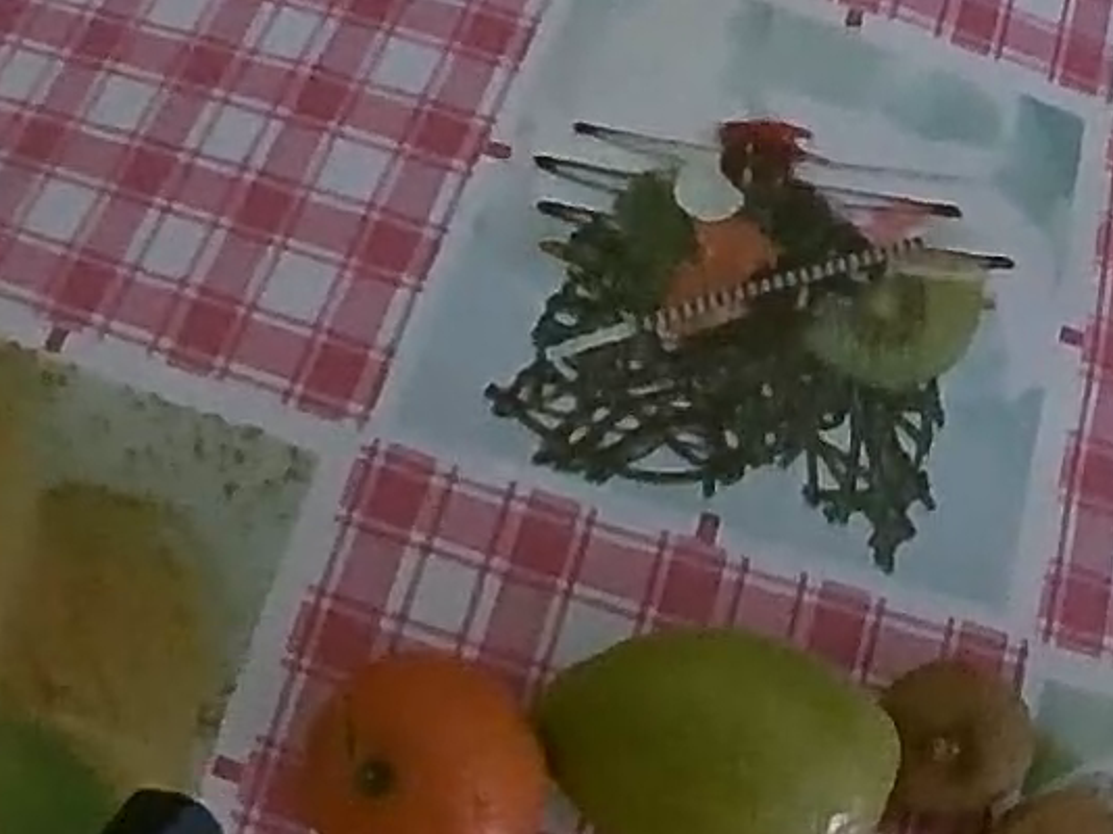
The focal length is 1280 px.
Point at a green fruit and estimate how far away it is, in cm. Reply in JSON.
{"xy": [722, 759], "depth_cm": 17.3}
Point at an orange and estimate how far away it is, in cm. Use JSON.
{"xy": [419, 768], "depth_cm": 16.5}
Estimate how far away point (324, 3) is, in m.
0.241
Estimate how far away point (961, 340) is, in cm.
24.1
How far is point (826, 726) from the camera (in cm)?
17.7
